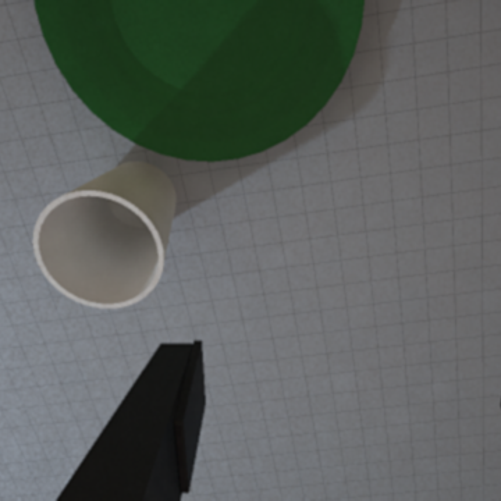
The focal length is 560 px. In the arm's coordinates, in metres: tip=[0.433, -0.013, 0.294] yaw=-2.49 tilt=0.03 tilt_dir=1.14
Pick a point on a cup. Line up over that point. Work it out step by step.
Cup: at (107, 235)
Spot straight below the gripper: (316, 108)
Error right in the picture ≈ -0.139 m
Error up in the picture ≈ -0.081 m
Picture right, in the arm's axes = (cos(yaw), sin(yaw)) = (cos(-2.49), sin(-2.49)) = (-0.795, -0.606)
Picture up, in the arm's axes = (-sin(yaw), cos(yaw)) = (0.606, -0.795)
Move = error right × picture right + error up × picture up = -0.139 × (-0.795, -0.606) + (-0.081) × (0.606, -0.795) = (0.061, 0.149) m
Target = tip + move = (0.433, -0.013) + (0.061, 0.149) = (0.494, 0.136) m
Length of the move = √(0.061² + 0.149²) = 0.161 m
Lined up to begin with (within 0.02 m)? 0.161 ≥ 0.02, so no
